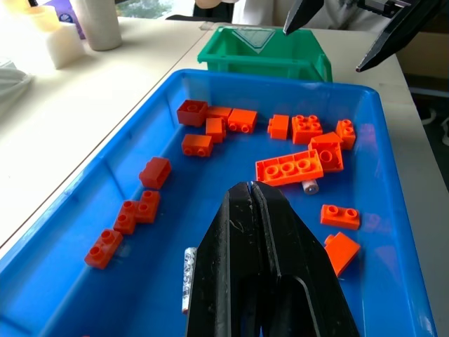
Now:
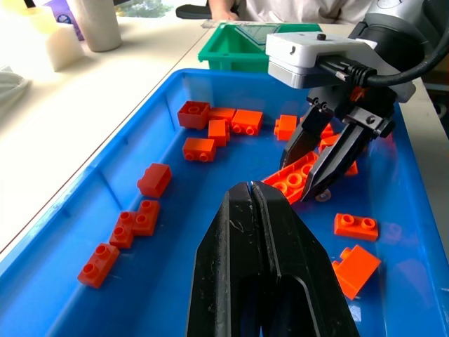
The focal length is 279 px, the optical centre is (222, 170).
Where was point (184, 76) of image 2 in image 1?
[183, 76]
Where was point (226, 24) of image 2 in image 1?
[224, 28]
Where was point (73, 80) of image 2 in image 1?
[74, 77]
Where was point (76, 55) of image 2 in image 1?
[77, 53]
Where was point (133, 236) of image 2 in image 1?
[135, 223]
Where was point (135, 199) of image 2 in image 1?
[137, 189]
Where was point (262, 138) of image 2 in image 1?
[257, 136]
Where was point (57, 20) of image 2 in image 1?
[59, 19]
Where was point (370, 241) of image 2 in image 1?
[353, 230]
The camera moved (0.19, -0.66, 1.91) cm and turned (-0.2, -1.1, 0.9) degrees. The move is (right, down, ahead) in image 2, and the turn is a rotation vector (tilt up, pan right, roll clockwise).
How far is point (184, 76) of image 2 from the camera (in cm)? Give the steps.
Match in image 1: (183, 76)
Lens distortion: small
Without the rotation = (183, 76) rotated by (0.2, 1.1, -0.9) degrees = (187, 76)
Shift in x = 187 - 184 = 3 px, too small to triangulate
Depth ≈ 32.2 cm
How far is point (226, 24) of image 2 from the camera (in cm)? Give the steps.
Match in image 1: (224, 28)
Lens distortion: small
Without the rotation = (224, 28) rotated by (0.2, 1.1, -0.9) degrees = (227, 27)
Shift in y = 27 - 24 = 3 px, too small to triangulate
Depth ≈ 39.1 cm
